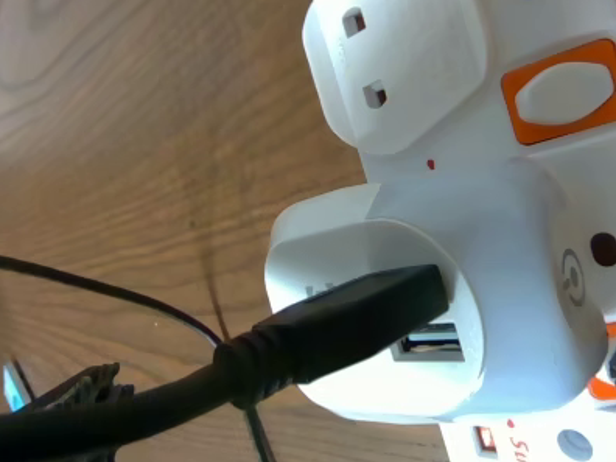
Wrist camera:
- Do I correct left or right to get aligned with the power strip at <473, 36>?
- Right.
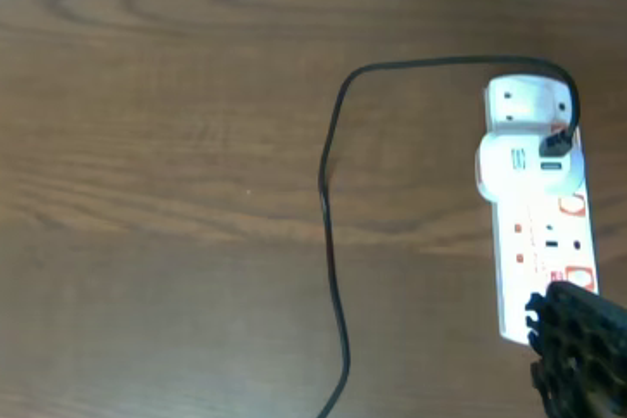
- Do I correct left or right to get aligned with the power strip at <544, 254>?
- Right.
